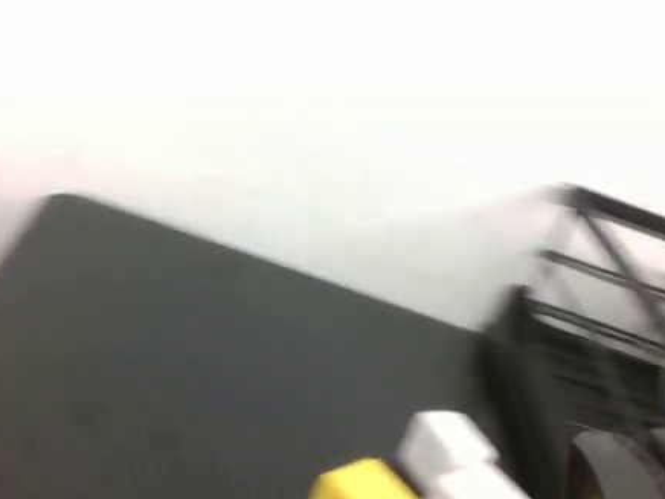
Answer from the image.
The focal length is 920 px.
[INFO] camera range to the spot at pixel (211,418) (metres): 0.516
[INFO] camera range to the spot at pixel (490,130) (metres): 0.703
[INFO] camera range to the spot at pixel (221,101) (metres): 0.688
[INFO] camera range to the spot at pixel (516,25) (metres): 0.671
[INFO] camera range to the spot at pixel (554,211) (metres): 0.730
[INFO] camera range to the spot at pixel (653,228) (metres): 0.728
